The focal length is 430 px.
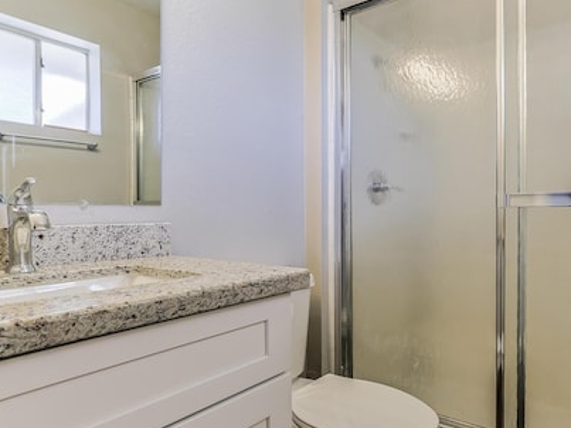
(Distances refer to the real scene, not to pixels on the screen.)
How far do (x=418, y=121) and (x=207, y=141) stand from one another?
913mm

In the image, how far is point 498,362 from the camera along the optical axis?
1.49 metres

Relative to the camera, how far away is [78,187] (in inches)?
44.5

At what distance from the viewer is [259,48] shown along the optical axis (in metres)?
1.54

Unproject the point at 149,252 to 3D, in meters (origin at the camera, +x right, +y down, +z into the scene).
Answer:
(-0.36, 0.11, 1.19)

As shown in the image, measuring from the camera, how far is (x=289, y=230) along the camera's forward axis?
1.65 m

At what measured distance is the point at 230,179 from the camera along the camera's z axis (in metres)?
1.43

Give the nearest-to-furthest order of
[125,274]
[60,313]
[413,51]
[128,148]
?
1. [60,313]
2. [125,274]
3. [128,148]
4. [413,51]

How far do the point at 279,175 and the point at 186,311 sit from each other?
3.28ft

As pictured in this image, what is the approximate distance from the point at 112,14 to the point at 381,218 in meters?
1.19

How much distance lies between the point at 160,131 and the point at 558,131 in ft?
4.32

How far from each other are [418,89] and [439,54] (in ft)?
0.53

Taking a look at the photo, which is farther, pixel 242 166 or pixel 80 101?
pixel 242 166

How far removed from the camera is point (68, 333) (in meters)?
0.54

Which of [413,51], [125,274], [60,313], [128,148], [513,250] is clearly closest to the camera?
[60,313]

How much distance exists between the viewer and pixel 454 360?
1.66m

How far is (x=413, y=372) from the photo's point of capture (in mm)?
1742

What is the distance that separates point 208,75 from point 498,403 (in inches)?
59.7

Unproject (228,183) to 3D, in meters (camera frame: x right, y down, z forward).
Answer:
(-0.18, -0.10, 1.42)

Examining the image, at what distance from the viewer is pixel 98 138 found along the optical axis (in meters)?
1.19

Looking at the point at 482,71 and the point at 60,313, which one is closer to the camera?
the point at 60,313

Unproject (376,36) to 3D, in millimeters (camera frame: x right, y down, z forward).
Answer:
(393, -757, 1796)

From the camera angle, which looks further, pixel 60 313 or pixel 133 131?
pixel 133 131
